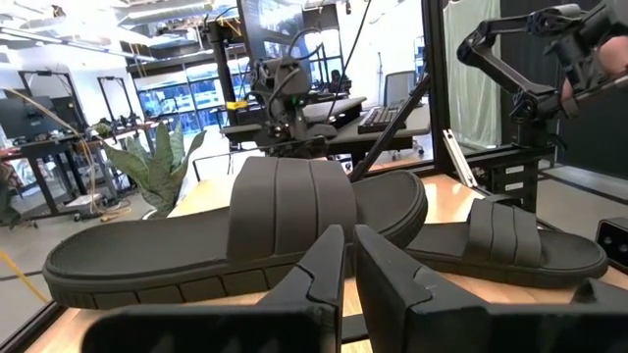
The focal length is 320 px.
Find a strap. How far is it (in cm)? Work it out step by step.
Location: (292, 197)
Opposite edges: (230, 208), (355, 208)
Size in pixels = 355 - 230 = 125 px
Actual size: about 6.6 cm
Distance = focal length * actual size / size in pixels = 320 * 6.6 / 125 = 16.9 cm
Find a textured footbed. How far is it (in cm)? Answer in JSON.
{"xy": [572, 255], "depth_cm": 36.0}
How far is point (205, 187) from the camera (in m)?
0.467
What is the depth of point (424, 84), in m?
0.749
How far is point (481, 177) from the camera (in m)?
0.836
